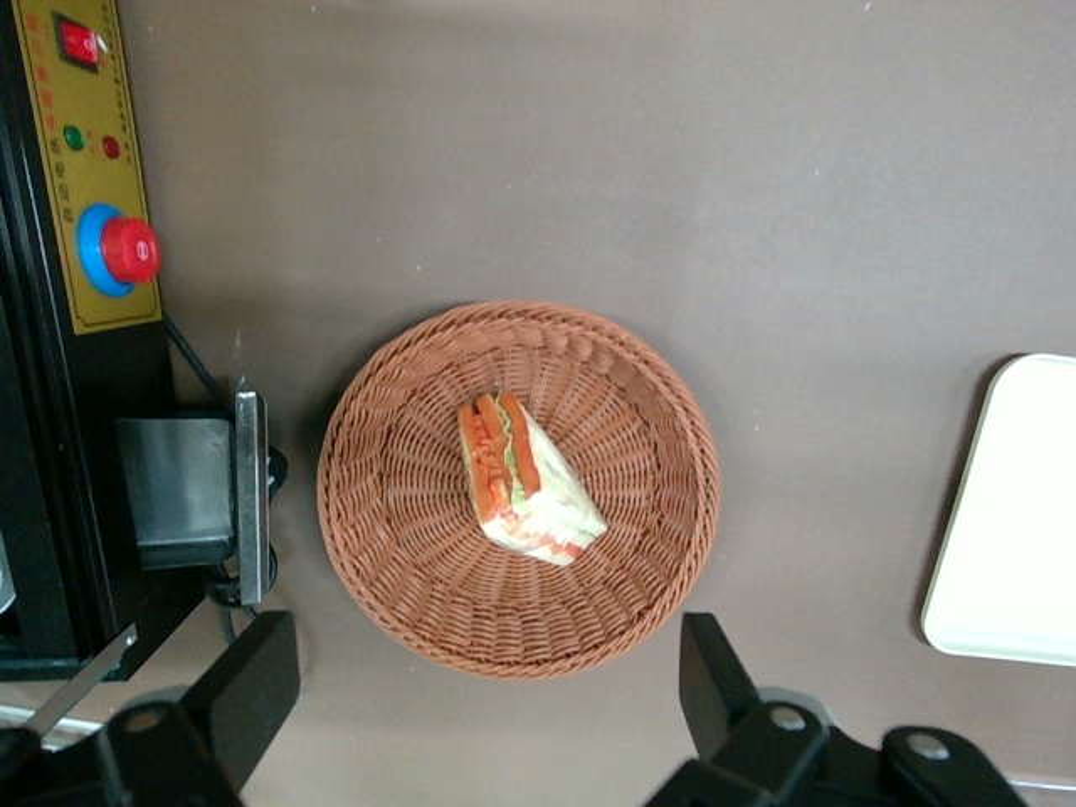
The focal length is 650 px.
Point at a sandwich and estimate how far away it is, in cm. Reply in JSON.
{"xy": [523, 479], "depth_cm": 40.6}
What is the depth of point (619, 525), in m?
0.523
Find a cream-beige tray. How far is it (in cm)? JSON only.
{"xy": [1009, 523], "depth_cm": 54.1}
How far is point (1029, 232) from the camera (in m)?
0.488
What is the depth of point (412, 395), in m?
0.499
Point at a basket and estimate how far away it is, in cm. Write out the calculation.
Position in the image: (389, 506)
Opposite edges: (316, 489), (718, 489)
Apparent span = 718 − 316 = 402 px
Physical span ≈ 29.1 cm
Distance = focal length × physical span / apparent span = 650 × 29.1 / 402 = 47.1 cm
